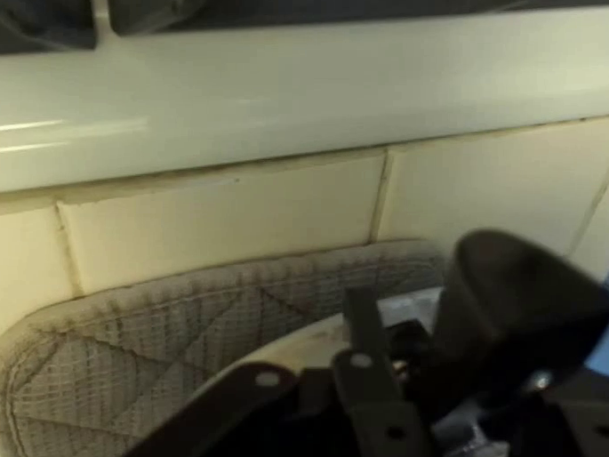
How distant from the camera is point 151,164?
0.660 ft

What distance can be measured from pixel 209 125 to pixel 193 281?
0.184 ft

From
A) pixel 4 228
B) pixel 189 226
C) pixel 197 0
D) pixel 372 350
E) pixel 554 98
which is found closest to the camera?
pixel 372 350

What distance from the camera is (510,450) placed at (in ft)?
0.394

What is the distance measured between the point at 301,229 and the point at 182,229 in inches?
1.75

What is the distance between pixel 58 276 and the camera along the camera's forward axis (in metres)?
0.212

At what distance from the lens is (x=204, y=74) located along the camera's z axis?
190 mm

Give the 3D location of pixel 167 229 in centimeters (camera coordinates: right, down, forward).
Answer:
(-4.5, 0.1, 21.5)

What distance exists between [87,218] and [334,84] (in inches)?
3.44

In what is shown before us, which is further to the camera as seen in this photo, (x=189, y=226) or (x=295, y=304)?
(x=295, y=304)

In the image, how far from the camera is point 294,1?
0.593ft

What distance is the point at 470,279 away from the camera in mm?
121

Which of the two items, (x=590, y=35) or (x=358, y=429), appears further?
(x=590, y=35)

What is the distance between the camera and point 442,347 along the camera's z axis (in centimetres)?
12.7

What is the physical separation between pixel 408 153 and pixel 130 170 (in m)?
0.096

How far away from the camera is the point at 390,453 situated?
0.092m

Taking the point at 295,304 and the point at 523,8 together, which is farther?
the point at 295,304

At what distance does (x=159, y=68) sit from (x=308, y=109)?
4.9cm

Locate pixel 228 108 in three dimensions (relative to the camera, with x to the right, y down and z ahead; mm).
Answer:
(-23, -36, 199)

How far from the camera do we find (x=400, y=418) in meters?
0.101

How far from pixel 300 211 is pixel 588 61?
11.5 centimetres

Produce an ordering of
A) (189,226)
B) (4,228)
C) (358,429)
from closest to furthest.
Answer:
1. (358,429)
2. (4,228)
3. (189,226)

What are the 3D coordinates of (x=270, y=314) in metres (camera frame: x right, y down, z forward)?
(-0.013, 0.033, 0.246)
